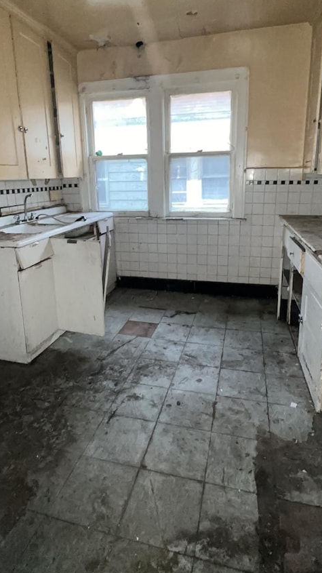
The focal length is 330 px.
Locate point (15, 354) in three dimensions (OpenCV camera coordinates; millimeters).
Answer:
(-1042, 474, 2386)

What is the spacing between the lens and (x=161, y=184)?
3338 mm

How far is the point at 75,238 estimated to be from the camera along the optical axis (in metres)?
2.62

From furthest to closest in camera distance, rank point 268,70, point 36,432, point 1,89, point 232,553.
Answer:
point 268,70 > point 1,89 > point 36,432 > point 232,553

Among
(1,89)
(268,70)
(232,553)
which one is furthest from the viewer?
(268,70)

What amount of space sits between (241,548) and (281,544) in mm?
149

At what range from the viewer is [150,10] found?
2.35 m

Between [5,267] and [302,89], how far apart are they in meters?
2.92

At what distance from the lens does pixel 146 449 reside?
5.54 ft

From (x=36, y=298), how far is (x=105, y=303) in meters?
1.10

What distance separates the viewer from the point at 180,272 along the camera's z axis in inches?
142

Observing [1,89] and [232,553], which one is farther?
[1,89]

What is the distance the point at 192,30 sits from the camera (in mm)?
2689

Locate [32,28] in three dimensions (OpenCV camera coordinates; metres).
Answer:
(-1.07, -2.17, 2.49)

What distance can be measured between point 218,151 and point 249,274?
51.6 inches

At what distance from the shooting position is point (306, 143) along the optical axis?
2.84m

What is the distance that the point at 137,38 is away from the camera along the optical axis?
2.83 metres

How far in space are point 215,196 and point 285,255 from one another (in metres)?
0.94

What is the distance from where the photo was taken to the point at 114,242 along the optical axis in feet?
12.1

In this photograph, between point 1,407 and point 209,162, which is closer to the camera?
point 1,407

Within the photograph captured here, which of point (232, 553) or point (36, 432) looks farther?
point (36, 432)

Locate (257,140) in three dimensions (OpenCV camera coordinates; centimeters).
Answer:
(93, -141, 299)

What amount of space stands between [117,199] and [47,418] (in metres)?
2.40
